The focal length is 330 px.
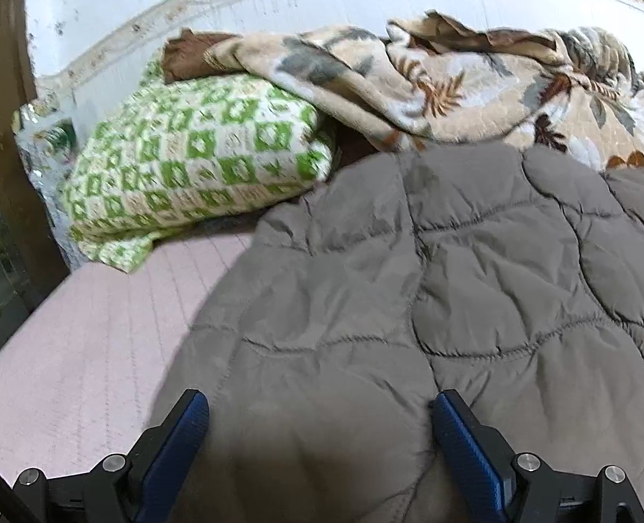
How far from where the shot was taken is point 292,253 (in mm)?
235

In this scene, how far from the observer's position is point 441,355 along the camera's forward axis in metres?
0.125

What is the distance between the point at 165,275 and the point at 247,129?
0.227 metres

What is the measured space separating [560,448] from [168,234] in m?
0.564

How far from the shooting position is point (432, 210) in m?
0.201

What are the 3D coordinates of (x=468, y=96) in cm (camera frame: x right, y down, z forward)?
(20.7, -24.4, 40.6)

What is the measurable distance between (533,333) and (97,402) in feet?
1.104

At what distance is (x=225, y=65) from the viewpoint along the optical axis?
43.0 cm

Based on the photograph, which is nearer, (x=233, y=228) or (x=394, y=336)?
(x=394, y=336)

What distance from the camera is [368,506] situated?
0.086 meters

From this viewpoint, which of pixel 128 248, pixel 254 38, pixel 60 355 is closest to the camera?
pixel 60 355

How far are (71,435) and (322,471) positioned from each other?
10.13 inches

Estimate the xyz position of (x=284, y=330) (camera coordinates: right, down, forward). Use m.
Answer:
(-0.018, 0.034, 0.161)

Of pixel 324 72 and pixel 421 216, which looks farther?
pixel 324 72

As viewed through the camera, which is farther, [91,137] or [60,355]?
[91,137]

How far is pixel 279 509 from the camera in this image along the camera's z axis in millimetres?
91

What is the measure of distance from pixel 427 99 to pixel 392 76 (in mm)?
55

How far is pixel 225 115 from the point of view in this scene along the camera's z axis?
0.371 m

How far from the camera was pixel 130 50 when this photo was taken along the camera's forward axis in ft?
2.185

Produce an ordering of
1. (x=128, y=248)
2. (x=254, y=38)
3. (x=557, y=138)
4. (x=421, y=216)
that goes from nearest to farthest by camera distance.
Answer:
(x=421, y=216), (x=557, y=138), (x=254, y=38), (x=128, y=248)

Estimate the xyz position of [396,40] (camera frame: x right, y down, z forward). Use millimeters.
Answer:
(132, -409, 501)

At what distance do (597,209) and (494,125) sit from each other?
0.252 meters

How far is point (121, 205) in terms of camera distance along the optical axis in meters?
0.447
